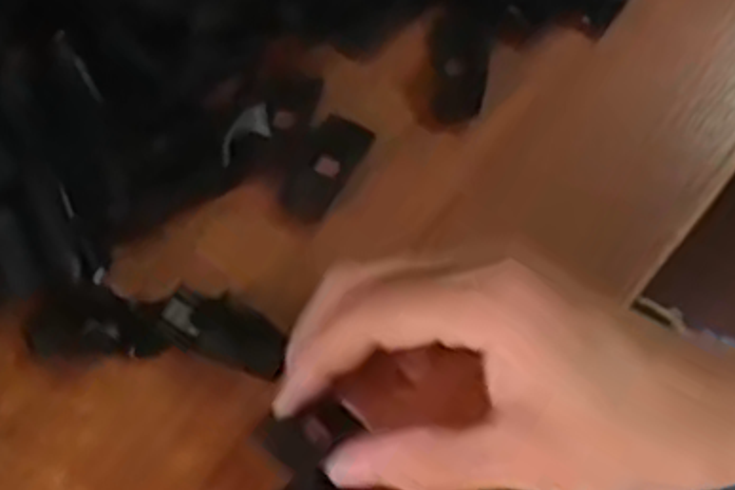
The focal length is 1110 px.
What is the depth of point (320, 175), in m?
0.371
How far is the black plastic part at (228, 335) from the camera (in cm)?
34.3
